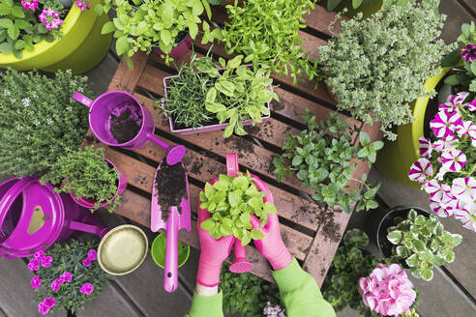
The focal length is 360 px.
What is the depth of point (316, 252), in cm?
73.7
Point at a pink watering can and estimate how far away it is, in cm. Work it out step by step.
Position in the image: (136, 113)
Edges: (74, 93), (183, 156)
Span in pixels = sqrt((183 - 74)^2 + (156 - 93)^2) = 126 px
Actual span ≈ 24.7 cm
Distance = focal length * actual span / span in pixels = 360 * 24.7 / 126 = 70.6 cm
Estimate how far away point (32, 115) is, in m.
0.733
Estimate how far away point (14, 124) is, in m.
0.729
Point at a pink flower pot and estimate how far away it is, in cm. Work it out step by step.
Position in the image: (104, 203)
Edges: (79, 205), (125, 177)
Span in pixels = sqrt((125 - 79)^2 + (205 - 177)^2) = 54 px
Actual span ≈ 10.8 cm
Distance = focal length * actual span / span in pixels = 360 * 10.8 / 54 = 72.0 cm
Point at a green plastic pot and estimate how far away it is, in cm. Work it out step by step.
Position in the image: (406, 141)
Edges: (390, 179), (443, 68)
Span in pixels = sqrt((443 - 390)^2 + (179 - 68)^2) = 123 px
Actual span ≈ 26.8 cm
Distance = focal length * actual span / span in pixels = 360 * 26.8 / 123 = 78.4 cm
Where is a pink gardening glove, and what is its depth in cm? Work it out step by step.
Position in the image: (271, 235)
Edges: (257, 177), (279, 269)
Span in pixels = sqrt((279 - 257)^2 + (269 - 177)^2) = 95 px
Actual span ≈ 18.0 cm
Distance = focal length * actual span / span in pixels = 360 * 18.0 / 95 = 68.2 cm
